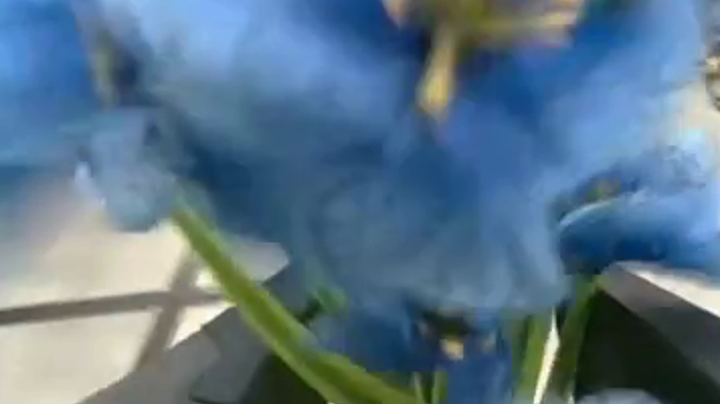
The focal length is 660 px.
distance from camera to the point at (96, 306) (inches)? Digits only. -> 72.6
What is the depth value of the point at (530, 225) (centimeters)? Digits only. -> 7.7
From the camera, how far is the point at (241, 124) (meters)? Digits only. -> 0.073
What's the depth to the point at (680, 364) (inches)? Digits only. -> 2.7
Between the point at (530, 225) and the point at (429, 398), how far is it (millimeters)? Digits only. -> 28
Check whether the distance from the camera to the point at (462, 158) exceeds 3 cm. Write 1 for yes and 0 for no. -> 1
